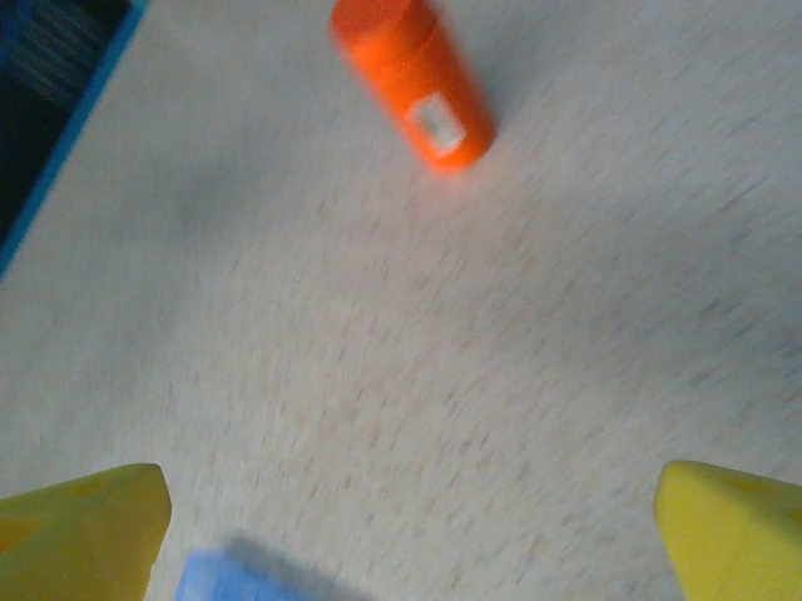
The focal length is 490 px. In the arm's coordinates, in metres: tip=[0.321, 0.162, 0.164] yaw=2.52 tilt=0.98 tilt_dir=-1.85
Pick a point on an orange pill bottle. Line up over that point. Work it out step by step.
Orange pill bottle: at (394, 43)
Where the gripper would land: (565, 514)
Offset right in the picture ~ -0.028 m
Offset up in the picture ~ 0.197 m
Picture right, in the arm's axes = (cos(yaw), sin(yaw)) = (cos(2.52), sin(2.52)) = (-0.813, 0.582)
Picture up, in the arm's axes = (-sin(yaw), cos(yaw)) = (-0.582, -0.813)
Move = offset right * picture right + offset up * picture up = -0.028 * (-0.813, 0.582) + 0.197 * (-0.582, -0.813) = (-0.092, -0.176) m
Target = tip + move = (0.321, 0.162) + (-0.092, -0.176) = (0.229, -0.014) m
Length of the move = sqrt((-0.092)**2 + (-0.176)**2) = 0.199 m
Lined up to begin with (within 0.02 m)? 0.199 >= 0.02, so no
